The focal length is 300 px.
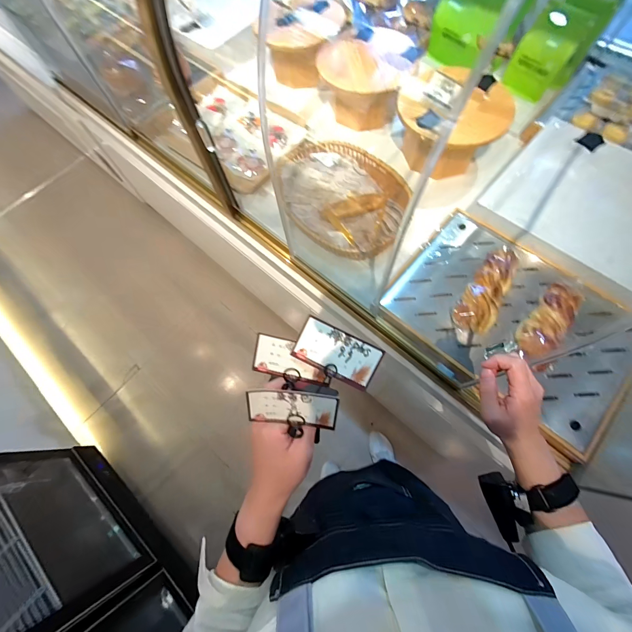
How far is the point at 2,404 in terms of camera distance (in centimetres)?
110.6

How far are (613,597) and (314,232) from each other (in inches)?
29.23

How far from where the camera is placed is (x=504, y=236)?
732 mm

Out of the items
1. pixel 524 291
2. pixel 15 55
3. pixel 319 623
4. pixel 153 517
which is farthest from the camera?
pixel 15 55

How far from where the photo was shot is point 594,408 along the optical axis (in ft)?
1.925

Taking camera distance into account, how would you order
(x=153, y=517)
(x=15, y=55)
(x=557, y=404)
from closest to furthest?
(x=557, y=404), (x=153, y=517), (x=15, y=55)

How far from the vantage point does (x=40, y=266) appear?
1627 millimetres

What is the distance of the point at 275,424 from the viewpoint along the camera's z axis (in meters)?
0.310

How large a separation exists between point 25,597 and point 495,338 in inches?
53.83

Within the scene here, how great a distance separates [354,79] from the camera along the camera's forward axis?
82.5cm

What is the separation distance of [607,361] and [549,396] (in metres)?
0.139

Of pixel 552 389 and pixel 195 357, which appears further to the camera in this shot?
pixel 195 357

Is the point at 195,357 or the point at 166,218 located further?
the point at 166,218

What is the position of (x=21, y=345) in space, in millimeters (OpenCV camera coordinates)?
(-1502, 150, 1543)

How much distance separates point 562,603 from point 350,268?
64.6 centimetres

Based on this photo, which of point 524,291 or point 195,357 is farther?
point 195,357

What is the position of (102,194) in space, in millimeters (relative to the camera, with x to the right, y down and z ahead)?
(-1180, -669, 1669)

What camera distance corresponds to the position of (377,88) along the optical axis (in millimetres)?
802

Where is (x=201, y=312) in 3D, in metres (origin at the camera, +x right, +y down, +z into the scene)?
(-0.567, -0.017, 1.493)

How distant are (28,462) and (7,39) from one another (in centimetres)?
187.7

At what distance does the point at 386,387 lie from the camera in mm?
1213

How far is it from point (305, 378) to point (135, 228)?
70.22 inches

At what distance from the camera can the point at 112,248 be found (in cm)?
167.2
